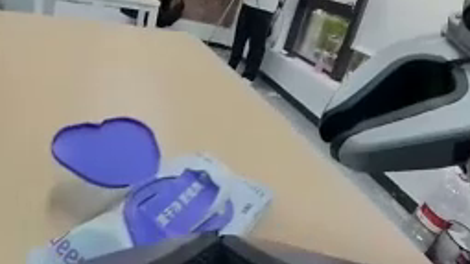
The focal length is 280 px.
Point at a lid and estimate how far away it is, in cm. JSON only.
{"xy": [117, 152], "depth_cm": 25.3}
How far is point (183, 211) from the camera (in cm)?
20.8
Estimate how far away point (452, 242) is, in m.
1.11
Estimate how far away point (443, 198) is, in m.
1.29
